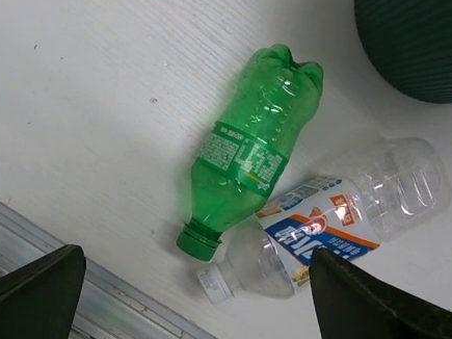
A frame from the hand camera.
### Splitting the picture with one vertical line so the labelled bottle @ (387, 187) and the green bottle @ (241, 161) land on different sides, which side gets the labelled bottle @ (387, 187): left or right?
right

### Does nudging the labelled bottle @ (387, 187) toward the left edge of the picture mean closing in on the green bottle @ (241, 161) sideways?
yes

